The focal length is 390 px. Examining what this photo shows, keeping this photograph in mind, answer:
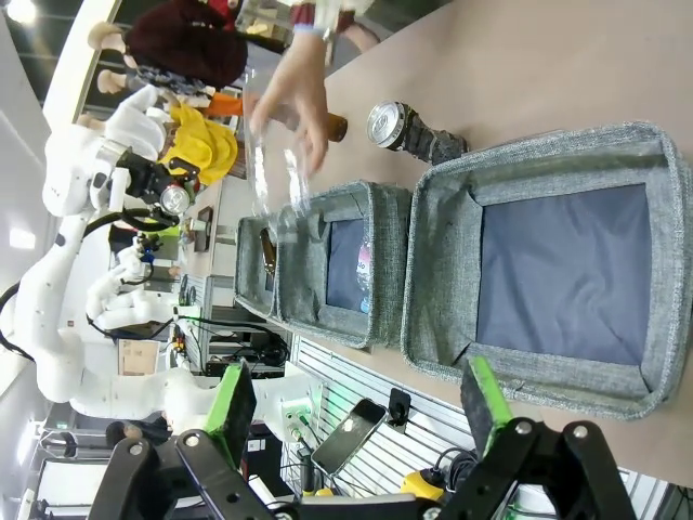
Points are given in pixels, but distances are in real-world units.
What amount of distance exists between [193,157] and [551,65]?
2291mm

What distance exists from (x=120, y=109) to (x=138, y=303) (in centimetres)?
116.7

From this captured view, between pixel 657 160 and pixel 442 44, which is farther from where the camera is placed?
pixel 442 44

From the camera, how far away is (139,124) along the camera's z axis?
78.35 inches

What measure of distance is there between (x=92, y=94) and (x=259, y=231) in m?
5.184

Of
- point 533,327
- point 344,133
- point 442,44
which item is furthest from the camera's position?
point 344,133

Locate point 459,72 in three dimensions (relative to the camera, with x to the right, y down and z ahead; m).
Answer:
(0.159, -0.278, 0.493)

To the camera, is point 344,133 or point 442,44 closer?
point 442,44

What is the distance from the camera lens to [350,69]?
75.6cm

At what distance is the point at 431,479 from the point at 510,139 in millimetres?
557

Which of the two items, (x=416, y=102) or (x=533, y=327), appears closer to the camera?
(x=533, y=327)

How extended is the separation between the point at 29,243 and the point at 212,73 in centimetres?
347.1

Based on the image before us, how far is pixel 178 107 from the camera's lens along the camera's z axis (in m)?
2.153

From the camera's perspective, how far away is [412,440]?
2.316ft

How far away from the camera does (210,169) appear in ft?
7.818

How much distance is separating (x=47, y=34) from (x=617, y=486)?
17.725 feet

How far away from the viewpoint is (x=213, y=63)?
5.631ft

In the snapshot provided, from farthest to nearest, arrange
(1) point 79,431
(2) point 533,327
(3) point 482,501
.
(1) point 79,431, (2) point 533,327, (3) point 482,501

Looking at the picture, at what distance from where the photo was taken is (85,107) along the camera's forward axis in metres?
4.254

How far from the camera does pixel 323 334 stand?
58.4 centimetres

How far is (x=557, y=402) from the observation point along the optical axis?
0.264 meters

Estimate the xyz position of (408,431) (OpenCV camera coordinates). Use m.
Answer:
(0.120, 0.314, 0.716)

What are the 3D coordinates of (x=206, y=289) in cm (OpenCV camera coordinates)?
(-86.6, 12.3, 232.8)
